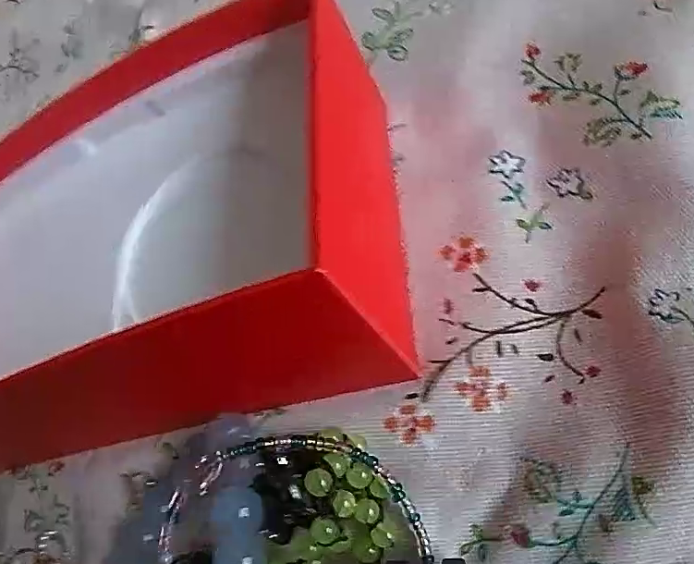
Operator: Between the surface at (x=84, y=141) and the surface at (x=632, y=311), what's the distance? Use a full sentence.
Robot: The segment joining the surface at (x=84, y=141) and the surface at (x=632, y=311) has a length of 165 mm.
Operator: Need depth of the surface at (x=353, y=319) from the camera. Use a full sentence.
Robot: The picture puts the surface at (x=353, y=319) at a depth of 103 mm.
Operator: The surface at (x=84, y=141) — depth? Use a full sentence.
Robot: In camera coordinates, the surface at (x=84, y=141) has a depth of 167 mm.
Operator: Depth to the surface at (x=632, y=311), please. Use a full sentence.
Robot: The distance from the camera to the surface at (x=632, y=311) is 117 mm.
